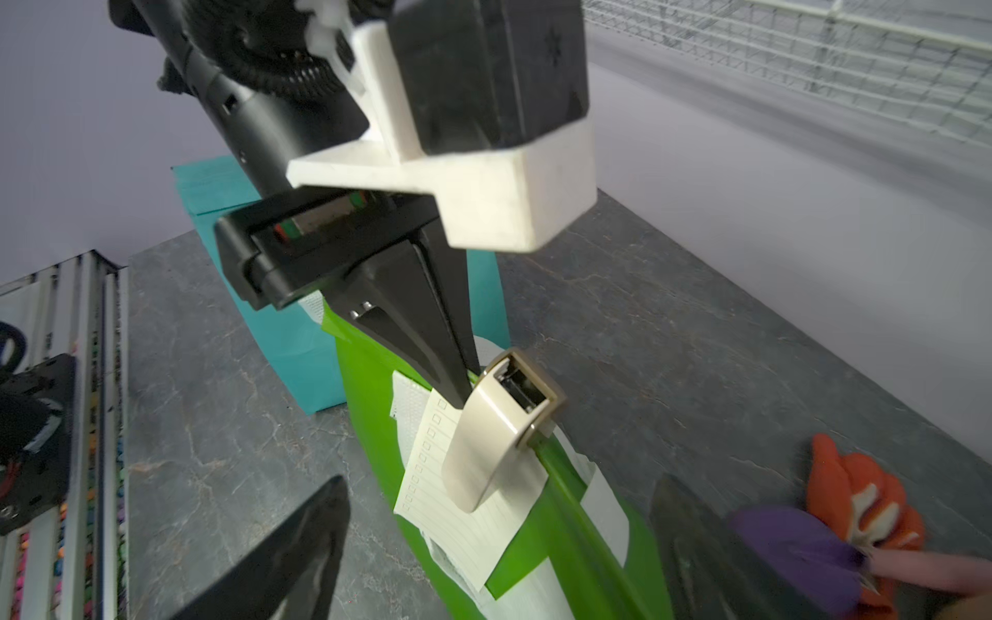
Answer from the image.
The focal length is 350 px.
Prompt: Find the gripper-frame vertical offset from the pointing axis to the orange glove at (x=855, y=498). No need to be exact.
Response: Down by 8 in.

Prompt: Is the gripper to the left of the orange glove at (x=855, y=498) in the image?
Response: Yes

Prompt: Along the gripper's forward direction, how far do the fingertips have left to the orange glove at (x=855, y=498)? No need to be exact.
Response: About 5 in.

